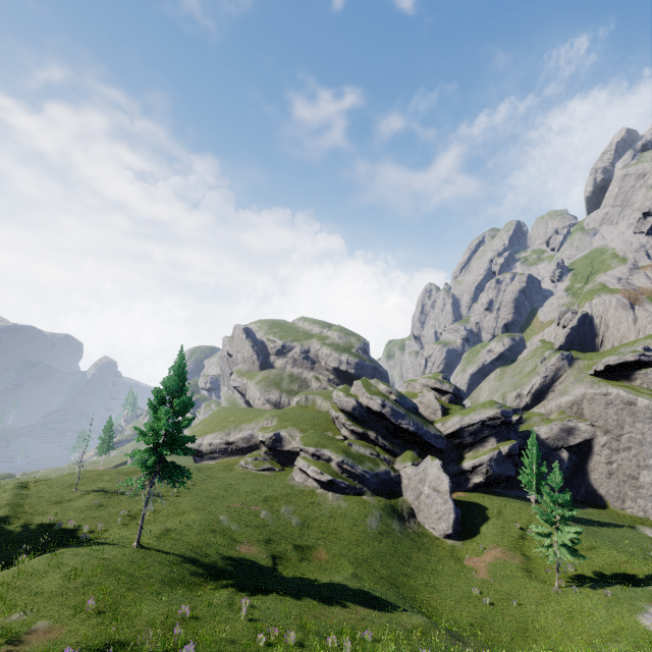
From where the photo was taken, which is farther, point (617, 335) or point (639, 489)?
point (617, 335)

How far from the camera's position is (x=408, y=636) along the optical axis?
20797 millimetres

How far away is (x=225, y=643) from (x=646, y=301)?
310ft

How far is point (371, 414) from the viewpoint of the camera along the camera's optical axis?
169 ft

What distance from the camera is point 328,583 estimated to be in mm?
26594

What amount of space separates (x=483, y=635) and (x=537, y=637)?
4.44 meters

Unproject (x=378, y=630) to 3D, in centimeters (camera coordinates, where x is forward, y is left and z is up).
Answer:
(2086, -336, -1946)

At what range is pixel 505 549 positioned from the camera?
36.9 metres

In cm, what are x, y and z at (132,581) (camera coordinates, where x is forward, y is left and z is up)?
(2028, 1201, -1588)

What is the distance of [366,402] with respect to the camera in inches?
2023

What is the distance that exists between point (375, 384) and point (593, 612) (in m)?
33.8

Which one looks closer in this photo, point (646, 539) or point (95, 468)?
point (646, 539)

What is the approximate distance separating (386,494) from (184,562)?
94.5ft

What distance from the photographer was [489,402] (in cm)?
5141

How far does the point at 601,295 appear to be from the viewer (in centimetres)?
7612

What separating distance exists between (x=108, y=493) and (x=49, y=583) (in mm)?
18790

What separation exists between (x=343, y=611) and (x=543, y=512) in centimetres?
2204

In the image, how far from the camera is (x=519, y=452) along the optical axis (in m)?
53.7

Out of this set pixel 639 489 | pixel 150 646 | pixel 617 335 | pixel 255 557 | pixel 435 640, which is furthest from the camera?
pixel 617 335

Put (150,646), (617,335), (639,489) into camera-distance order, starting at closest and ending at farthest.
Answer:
1. (150,646)
2. (639,489)
3. (617,335)

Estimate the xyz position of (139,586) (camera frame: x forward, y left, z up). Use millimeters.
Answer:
(20266, 11621, -16181)

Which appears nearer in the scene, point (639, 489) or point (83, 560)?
point (83, 560)

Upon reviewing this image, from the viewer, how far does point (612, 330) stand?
234ft
